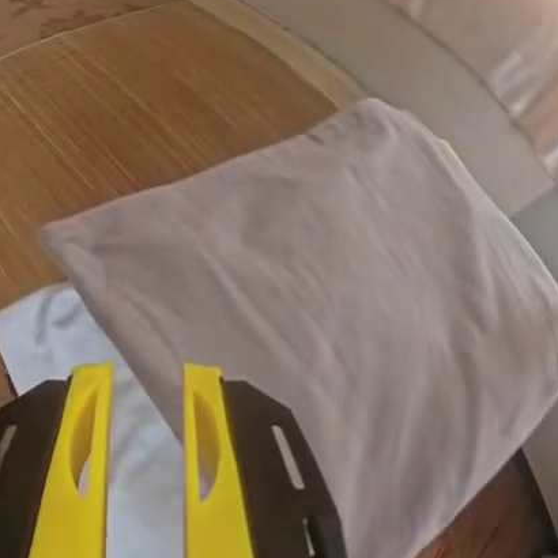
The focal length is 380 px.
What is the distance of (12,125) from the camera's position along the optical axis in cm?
42.8

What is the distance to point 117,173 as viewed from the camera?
17.89 inches

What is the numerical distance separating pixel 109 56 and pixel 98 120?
0.564 feet

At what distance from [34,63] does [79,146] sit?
0.733 feet

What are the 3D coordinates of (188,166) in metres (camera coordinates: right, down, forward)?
(-0.113, -0.153, 0.502)

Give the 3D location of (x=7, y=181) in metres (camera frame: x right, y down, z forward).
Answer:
(-0.318, -0.137, 0.389)

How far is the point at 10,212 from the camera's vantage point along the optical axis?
37.3cm

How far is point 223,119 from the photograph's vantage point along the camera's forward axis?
573mm

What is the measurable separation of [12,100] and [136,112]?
0.19 m

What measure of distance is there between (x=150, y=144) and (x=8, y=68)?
29.1 cm

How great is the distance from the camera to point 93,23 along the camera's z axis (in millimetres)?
593

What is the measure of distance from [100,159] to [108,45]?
11.34 inches

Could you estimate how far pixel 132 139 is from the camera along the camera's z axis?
489 mm

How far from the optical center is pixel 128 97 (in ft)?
1.72

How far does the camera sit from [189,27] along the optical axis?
67.6cm

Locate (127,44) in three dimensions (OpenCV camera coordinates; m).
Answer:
(-0.229, -0.427, 0.589)

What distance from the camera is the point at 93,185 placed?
433 mm
